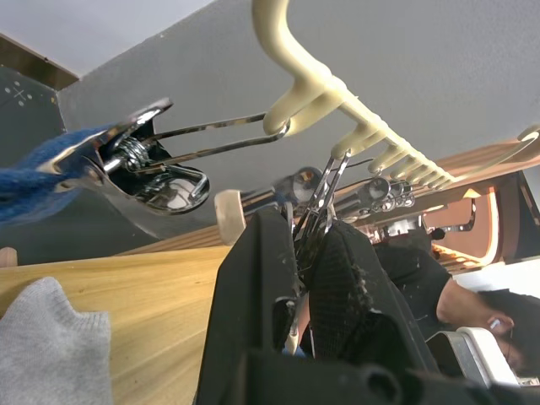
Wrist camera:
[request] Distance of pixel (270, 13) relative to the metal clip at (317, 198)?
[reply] Close to 5.0 centimetres.
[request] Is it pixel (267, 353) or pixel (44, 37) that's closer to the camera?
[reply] That's pixel (267, 353).
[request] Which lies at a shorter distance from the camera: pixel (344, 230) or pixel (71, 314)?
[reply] It looks like pixel (344, 230) is nearer.
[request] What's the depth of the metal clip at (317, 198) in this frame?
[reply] It's 9.5 centimetres away.
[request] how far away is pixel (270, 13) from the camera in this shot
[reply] I'd say 8.2 centimetres.
